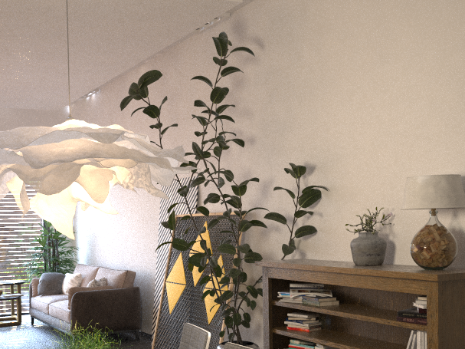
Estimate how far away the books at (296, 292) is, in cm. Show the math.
Opposite edges: (278, 295), (311, 290)
True size: about 27.1 cm
Size in pixels = sqrt((311 - 278)^2 + (295 - 290)^2) = 33 px
Focal length: about 680 px
Depth = focal length * true size / size in pixels = 680 * 27.1 / 33 = 558.4 cm
